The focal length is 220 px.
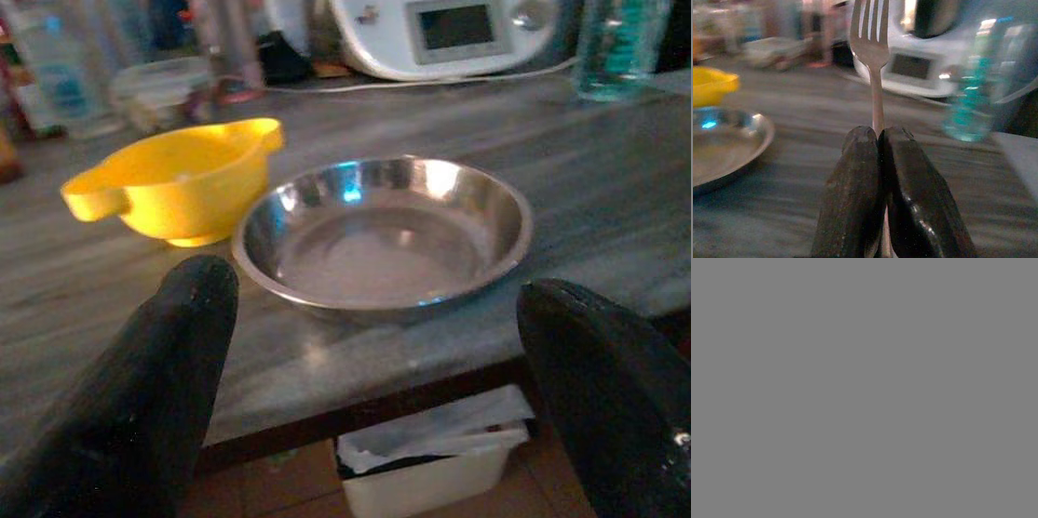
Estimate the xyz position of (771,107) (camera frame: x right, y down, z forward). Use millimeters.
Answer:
(-158, -29, 370)

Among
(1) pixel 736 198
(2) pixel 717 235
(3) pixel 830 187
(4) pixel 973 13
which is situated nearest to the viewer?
(3) pixel 830 187

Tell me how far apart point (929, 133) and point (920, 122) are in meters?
0.038

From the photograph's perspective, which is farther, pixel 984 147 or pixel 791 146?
pixel 984 147

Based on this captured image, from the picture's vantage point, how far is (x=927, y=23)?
17.99 inches

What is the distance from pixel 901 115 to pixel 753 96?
278mm

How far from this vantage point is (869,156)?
0.070 m

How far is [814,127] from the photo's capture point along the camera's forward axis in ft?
1.076

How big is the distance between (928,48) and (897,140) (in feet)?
1.463

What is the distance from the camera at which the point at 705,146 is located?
0.259 metres

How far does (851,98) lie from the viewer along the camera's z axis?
44.4cm

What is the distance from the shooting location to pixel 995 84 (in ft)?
0.936

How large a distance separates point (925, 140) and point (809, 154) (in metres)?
0.169

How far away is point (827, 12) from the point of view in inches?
22.53

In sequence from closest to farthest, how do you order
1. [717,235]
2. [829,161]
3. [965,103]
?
[717,235] → [829,161] → [965,103]

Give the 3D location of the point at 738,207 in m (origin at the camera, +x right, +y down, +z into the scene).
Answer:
(-0.112, 0.074, 0.194)

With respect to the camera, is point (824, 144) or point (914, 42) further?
point (914, 42)

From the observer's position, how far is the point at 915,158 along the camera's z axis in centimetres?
6.9

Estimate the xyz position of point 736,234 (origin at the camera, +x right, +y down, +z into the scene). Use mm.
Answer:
(-101, 87, 173)

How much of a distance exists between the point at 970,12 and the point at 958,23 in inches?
1.28

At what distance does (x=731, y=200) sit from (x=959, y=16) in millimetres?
522

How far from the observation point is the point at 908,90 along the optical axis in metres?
0.459

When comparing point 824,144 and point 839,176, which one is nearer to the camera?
point 839,176
